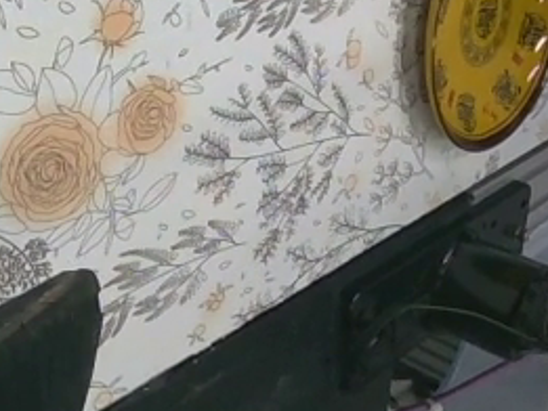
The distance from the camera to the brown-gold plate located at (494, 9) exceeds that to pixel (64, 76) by 184 millimetres.
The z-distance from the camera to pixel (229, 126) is 338 millimetres.
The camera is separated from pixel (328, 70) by 374 millimetres.
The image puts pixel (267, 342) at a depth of 404 millimetres.
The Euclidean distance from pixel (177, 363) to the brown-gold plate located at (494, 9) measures 264 millimetres.
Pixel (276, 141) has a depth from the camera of 362 millimetres.
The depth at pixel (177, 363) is 362 millimetres.
